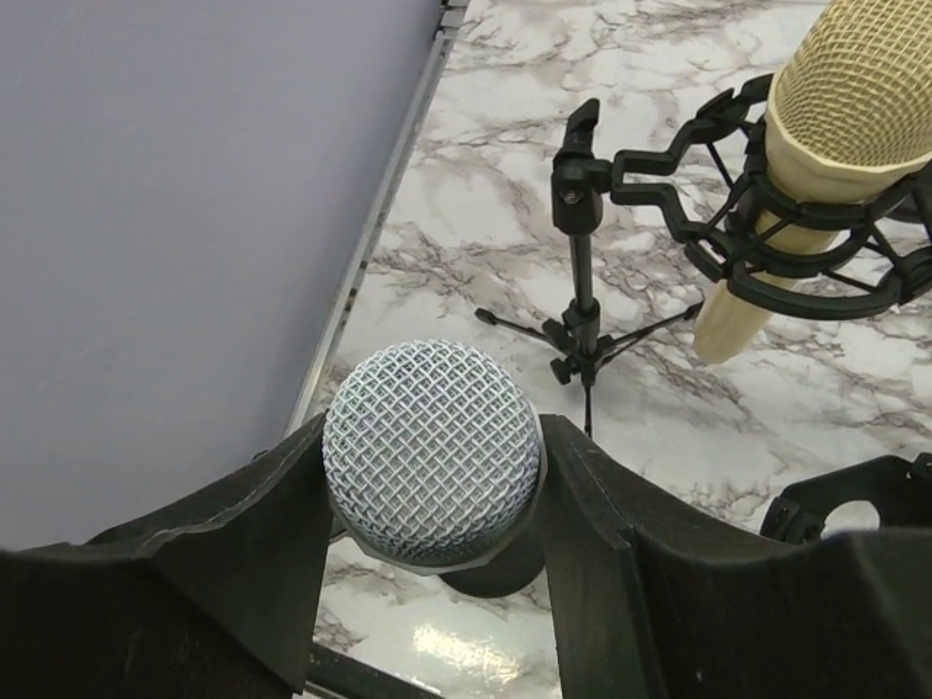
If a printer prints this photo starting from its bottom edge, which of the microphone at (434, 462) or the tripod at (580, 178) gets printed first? the microphone
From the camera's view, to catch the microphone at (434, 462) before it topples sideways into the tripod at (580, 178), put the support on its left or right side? right
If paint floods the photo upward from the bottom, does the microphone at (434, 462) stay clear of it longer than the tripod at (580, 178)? no
